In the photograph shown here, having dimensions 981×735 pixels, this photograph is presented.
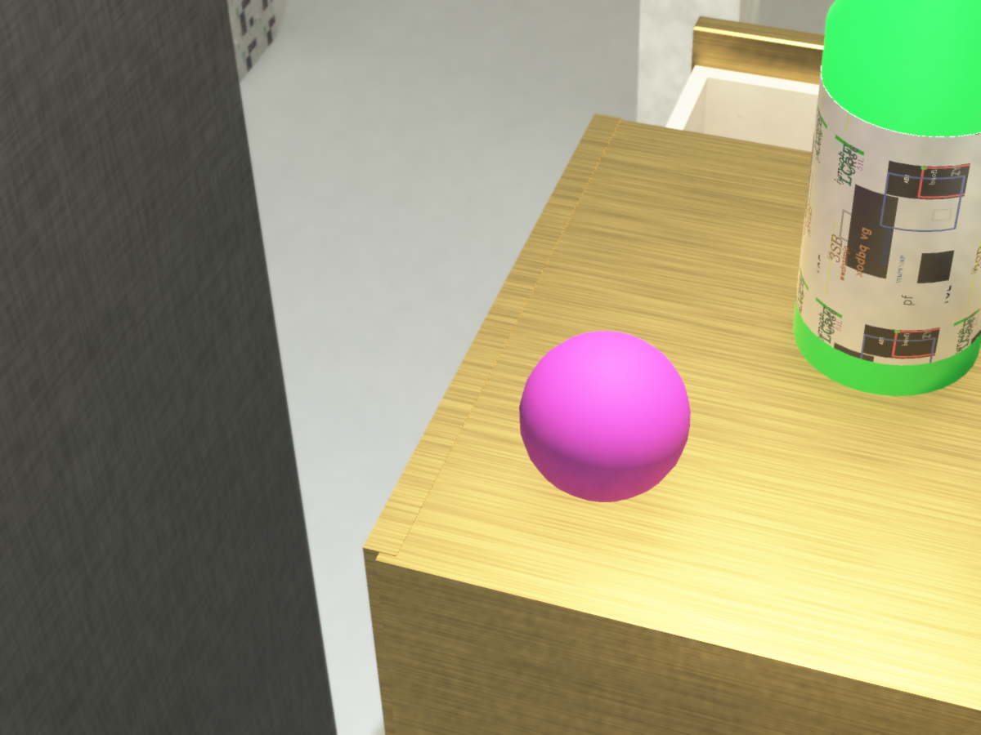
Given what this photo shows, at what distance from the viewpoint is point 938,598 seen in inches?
22.15

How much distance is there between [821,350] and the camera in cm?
63.5

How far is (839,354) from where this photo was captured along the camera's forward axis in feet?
2.064

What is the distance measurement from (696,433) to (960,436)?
91 mm

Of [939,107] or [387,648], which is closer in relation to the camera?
[939,107]

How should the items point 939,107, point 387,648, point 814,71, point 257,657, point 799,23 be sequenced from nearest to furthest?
point 939,107
point 387,648
point 814,71
point 257,657
point 799,23

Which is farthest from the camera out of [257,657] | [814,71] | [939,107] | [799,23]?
[799,23]

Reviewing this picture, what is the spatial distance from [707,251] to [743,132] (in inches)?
7.32

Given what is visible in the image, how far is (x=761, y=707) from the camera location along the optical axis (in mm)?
564

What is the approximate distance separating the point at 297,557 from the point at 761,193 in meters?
1.031

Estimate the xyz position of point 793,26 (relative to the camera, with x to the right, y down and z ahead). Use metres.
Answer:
(0.538, -0.606, 3.146)

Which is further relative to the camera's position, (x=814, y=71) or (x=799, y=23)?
(x=799, y=23)

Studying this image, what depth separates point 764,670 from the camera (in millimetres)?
552

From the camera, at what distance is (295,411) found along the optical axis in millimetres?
2452

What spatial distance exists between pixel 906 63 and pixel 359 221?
2.249 meters

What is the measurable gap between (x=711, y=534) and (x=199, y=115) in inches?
31.51

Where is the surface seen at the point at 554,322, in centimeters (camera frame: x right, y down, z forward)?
(2.4, -1.7, 66.7)

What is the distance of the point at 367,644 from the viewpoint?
7.034ft

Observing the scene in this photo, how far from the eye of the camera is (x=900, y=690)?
536 millimetres

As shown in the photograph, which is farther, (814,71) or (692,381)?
(814,71)

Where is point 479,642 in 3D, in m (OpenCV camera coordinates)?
(-0.004, 0.092, 0.592)

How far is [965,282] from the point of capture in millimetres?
601

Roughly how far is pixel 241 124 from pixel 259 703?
58.2 centimetres
